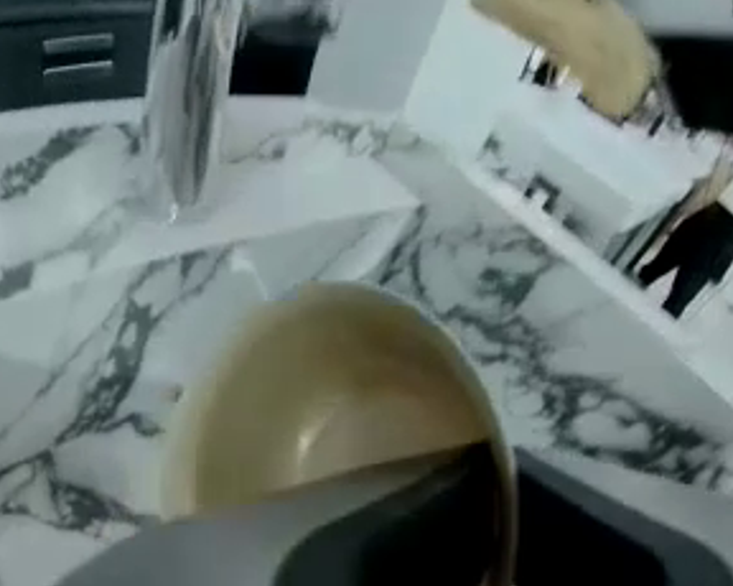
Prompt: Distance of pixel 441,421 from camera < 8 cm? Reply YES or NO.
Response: NO

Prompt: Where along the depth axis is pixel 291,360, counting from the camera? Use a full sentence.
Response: The estimated depth of pixel 291,360 from the camera is 15.6 cm.

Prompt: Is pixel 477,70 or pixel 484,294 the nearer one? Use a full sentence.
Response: Of pixel 477,70 and pixel 484,294, the one in front from the camera's view is pixel 484,294.

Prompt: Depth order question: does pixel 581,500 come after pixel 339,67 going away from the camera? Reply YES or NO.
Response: NO

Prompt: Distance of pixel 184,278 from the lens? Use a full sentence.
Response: Pixel 184,278 appears at a camera distance of 24.2 cm.

